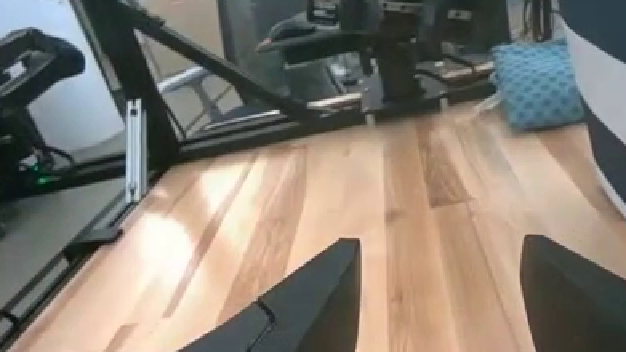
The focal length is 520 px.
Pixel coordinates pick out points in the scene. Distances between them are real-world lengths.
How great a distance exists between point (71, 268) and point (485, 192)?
0.43 metres

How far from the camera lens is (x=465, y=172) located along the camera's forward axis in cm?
51.2

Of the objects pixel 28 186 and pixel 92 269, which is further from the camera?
pixel 28 186

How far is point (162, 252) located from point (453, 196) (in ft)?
0.94

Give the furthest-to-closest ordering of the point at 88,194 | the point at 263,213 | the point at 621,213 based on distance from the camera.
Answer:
the point at 88,194
the point at 263,213
the point at 621,213

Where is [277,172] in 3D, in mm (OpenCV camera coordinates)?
(-40, -5, 651)

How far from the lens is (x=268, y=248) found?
1.586ft

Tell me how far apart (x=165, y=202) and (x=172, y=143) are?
15.6cm

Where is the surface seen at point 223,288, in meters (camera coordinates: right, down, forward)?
(-0.071, 0.092, 0.443)

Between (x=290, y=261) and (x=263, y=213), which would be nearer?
(x=290, y=261)

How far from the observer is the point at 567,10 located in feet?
1.12

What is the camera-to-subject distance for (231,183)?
0.66m

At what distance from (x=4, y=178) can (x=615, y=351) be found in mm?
973

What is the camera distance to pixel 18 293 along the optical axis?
0.54m

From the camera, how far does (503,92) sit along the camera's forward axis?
595mm

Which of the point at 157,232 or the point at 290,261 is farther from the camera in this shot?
the point at 157,232

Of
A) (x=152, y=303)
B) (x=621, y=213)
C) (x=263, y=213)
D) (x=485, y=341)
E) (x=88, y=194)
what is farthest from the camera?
(x=88, y=194)

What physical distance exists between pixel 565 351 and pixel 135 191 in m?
0.69

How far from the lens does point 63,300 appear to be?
502mm

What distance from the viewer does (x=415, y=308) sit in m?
0.35

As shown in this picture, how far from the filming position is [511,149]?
527 mm

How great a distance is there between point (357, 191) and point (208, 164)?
11.11 inches

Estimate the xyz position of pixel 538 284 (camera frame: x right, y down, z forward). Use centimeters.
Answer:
(4.2, 2.0, 9.1)
